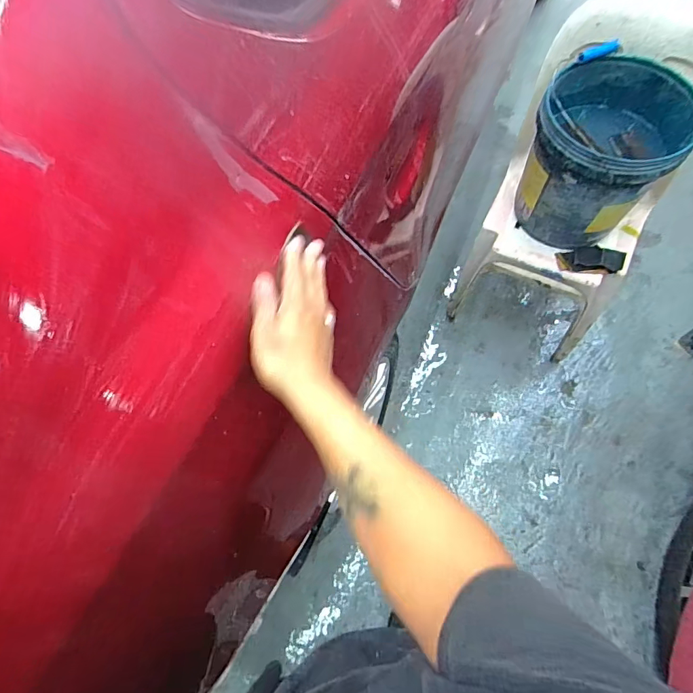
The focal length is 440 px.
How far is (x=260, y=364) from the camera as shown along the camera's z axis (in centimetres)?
41.9

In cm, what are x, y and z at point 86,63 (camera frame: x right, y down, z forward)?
(-19.4, -21.1, 33.4)

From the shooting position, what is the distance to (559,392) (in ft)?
4.71

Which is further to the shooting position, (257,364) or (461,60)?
(461,60)

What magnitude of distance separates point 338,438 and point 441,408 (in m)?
1.10

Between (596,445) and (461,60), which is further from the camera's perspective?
(596,445)

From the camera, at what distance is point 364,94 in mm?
570

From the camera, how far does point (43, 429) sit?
1.122ft

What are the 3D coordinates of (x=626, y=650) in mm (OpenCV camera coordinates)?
(753, 818, 1179)

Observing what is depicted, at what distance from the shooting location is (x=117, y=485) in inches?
14.90

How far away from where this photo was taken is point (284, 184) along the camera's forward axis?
0.48m

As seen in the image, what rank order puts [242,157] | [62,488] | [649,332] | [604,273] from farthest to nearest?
[649,332] → [604,273] → [242,157] → [62,488]

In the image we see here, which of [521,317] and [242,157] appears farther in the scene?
[521,317]

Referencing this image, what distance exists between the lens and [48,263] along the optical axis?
33.0 cm

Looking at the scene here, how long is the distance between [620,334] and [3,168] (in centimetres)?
170.6

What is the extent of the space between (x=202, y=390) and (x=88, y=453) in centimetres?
10.8

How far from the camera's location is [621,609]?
1187mm

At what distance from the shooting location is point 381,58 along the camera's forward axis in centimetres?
59.4

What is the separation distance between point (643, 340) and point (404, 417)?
2.891ft

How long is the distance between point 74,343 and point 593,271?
116.8 cm

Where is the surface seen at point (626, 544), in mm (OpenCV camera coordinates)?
(776, 547, 1216)

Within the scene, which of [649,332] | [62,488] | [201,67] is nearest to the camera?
[62,488]

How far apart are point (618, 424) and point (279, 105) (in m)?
1.36
